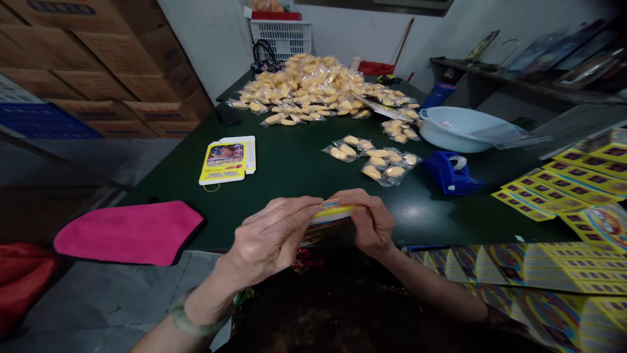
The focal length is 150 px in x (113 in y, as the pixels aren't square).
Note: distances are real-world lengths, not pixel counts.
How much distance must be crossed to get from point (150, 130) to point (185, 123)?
1.461 ft

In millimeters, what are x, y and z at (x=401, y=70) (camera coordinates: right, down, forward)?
(1057, -1630, 1830)

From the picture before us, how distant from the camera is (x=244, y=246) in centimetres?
12.3

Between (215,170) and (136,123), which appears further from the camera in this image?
(136,123)

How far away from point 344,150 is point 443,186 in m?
0.286

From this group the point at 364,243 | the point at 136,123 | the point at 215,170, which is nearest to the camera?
the point at 364,243

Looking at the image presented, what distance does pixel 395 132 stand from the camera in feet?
1.908

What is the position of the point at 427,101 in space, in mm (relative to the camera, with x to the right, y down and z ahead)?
(530, -445, 710)

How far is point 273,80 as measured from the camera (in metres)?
0.753

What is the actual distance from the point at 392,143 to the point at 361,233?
1.905 feet

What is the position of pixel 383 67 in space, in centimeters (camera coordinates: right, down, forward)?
(70.1, -139.0, 151.7)

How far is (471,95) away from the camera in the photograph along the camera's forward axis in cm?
157.0

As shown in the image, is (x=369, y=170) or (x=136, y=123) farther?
(x=136, y=123)

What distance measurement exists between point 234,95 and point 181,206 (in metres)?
0.760

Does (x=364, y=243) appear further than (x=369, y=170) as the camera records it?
No

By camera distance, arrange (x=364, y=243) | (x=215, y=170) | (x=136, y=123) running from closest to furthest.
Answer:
(x=364, y=243), (x=215, y=170), (x=136, y=123)

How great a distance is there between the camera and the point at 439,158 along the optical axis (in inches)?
16.81

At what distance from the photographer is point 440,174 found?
16.22 inches

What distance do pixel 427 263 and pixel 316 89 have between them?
1318 mm

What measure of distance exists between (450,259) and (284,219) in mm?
978

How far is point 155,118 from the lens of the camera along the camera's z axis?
4.571ft

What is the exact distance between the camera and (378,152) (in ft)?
1.563

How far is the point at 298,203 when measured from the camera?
161 millimetres
